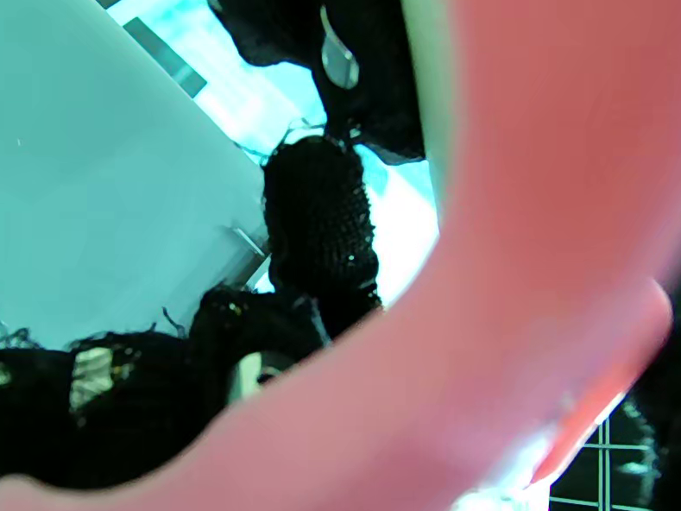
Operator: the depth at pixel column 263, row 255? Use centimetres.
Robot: approximately 22.0 centimetres
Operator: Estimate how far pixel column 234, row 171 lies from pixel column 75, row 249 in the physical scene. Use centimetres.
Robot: approximately 7.9 centimetres
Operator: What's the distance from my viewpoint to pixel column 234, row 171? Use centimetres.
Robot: approximately 21.6 centimetres
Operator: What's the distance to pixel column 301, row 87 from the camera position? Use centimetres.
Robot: approximately 77.5 centimetres
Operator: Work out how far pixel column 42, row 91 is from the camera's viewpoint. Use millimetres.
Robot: approximately 168 millimetres
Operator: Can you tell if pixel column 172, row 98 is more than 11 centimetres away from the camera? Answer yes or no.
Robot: yes
